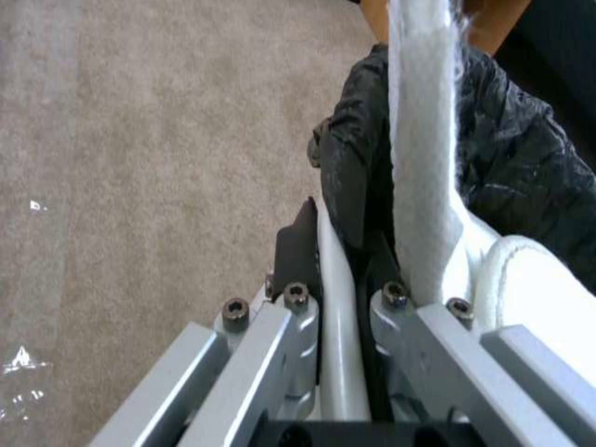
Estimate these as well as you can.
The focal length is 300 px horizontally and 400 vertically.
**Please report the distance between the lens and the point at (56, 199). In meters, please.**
Approx. 0.451 meters

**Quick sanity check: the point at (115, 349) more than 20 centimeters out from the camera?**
Yep

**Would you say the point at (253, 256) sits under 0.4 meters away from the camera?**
Nope

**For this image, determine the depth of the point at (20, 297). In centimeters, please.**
Approx. 38.4 centimeters

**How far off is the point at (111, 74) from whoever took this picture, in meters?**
Approx. 0.590 meters

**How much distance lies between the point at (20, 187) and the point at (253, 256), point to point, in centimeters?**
Approx. 35.4 centimeters

